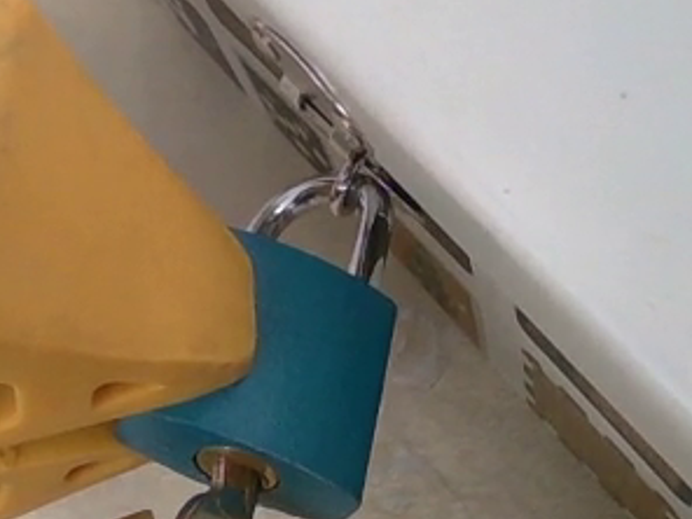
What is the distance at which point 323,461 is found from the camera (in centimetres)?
9.3

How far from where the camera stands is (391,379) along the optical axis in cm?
16.3

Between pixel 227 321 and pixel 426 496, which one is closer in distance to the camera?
pixel 227 321

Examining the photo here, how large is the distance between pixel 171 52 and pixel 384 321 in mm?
121

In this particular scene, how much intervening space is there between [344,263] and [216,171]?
0.036 m

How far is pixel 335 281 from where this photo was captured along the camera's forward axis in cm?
10.2

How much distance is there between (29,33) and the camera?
0.072m

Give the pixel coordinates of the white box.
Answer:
[599, 38]

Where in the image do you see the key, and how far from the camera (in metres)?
[220, 510], 0.090 metres

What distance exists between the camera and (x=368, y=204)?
0.118m

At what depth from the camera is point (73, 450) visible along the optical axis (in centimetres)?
8.6

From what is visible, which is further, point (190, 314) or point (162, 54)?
point (162, 54)

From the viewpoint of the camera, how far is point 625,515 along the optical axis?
14.7cm

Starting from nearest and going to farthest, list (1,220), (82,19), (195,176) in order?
(1,220) → (195,176) → (82,19)

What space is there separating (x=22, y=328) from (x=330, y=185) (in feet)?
0.210

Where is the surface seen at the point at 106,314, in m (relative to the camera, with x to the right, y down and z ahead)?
(-0.019, 0.004, 0.073)

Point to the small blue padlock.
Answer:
[300, 370]

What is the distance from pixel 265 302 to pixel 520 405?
0.239 feet

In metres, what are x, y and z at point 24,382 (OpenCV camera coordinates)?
(-0.025, 0.009, 0.068)

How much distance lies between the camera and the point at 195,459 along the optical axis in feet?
0.313
